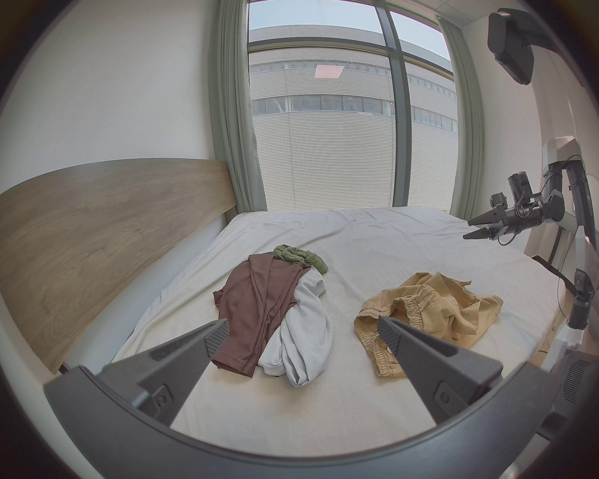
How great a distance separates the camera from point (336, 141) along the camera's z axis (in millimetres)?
1294

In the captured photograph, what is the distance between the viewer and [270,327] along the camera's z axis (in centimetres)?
33.7

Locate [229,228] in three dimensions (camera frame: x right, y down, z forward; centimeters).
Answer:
(-47.6, -7.9, 103.9)

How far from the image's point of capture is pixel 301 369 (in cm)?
22.8

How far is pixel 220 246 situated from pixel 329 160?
1164 millimetres

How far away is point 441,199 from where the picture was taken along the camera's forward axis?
1.418 metres

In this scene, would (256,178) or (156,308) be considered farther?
(256,178)

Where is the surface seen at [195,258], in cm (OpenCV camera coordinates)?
(-49.5, 8.8, 68.3)

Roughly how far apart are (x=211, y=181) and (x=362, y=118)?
1.403m

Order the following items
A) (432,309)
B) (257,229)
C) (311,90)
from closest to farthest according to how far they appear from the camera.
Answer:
1. (432,309)
2. (257,229)
3. (311,90)

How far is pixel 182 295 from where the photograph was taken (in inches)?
17.63

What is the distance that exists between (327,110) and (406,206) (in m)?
1.153

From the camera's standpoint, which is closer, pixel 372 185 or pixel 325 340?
pixel 325 340

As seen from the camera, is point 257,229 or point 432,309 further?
point 257,229

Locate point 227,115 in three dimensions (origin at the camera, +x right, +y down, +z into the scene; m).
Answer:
(-0.569, -0.980, 1.017)

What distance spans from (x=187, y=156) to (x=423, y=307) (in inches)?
49.02

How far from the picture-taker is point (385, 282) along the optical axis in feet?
1.611

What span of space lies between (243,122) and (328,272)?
1252mm

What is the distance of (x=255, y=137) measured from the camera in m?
1.149

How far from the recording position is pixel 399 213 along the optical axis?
117.8 centimetres

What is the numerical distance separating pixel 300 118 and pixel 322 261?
1.300 m

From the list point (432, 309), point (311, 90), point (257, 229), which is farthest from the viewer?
point (311, 90)

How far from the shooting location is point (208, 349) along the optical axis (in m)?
0.063
